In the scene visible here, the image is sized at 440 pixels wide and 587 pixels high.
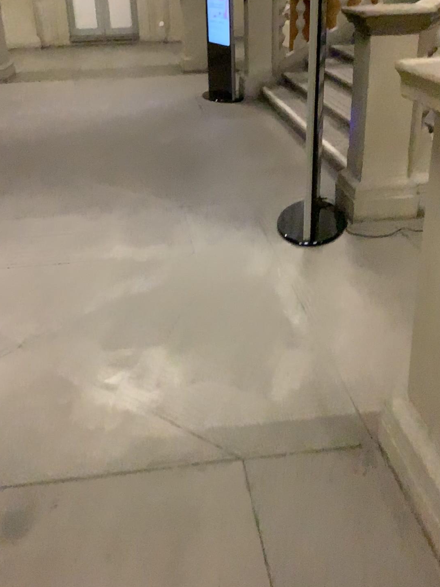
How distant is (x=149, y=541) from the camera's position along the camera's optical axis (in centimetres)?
200

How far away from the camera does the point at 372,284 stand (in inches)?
134

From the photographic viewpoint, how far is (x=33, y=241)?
13.4ft

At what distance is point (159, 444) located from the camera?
2.38 m

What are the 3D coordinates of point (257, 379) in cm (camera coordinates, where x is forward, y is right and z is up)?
(271, 15, -35)

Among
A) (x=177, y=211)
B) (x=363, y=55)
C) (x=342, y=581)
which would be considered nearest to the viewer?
(x=342, y=581)

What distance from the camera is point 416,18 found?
3587 mm

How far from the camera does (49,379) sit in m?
2.76

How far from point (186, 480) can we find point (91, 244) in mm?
2119

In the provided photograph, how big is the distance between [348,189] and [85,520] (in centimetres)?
293

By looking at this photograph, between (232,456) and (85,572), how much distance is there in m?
0.63

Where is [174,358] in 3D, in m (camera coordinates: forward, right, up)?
(2.88, -0.20, -0.28)

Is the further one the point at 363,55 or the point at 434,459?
the point at 363,55

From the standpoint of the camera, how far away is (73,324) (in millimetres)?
3159

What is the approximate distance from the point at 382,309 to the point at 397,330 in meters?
0.21

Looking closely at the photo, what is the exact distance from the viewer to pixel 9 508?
2.13 metres

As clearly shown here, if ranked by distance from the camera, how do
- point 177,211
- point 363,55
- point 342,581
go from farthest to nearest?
point 177,211, point 363,55, point 342,581

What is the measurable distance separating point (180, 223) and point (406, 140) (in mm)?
1554

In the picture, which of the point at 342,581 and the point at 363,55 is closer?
the point at 342,581

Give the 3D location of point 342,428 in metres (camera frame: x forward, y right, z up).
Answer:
(2.40, 0.44, -0.49)

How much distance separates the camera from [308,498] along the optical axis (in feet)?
6.95

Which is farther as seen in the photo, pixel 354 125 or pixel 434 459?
pixel 354 125

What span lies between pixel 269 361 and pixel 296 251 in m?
1.15
